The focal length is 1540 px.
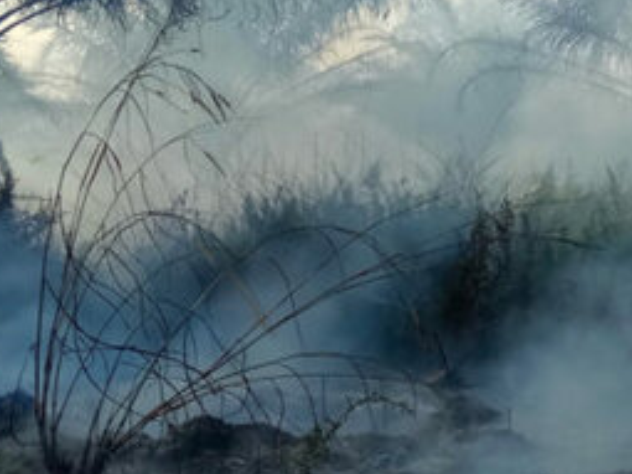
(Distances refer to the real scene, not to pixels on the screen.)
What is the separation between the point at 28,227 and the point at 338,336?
133 inches

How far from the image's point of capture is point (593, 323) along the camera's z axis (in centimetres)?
831

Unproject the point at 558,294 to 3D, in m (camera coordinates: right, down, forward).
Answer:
(1.35, 0.32, 8.45)

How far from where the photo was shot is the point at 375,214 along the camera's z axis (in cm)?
977

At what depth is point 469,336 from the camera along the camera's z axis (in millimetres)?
8133

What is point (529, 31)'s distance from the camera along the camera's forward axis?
15.8 meters

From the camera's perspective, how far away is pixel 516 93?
1632 centimetres

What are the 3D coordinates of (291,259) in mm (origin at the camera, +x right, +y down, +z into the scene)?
(-147, 135, 9351)

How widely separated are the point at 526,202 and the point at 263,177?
201 cm

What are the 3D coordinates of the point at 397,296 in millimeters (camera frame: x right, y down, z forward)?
(440, 319, 8238)

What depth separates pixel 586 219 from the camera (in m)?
9.85

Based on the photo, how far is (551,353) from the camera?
805cm

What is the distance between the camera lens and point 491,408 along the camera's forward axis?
6.99 m

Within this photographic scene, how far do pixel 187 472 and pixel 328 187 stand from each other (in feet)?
15.8

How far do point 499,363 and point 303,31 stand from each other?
885cm

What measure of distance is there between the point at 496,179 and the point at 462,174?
0.60 metres

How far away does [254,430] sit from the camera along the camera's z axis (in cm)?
601
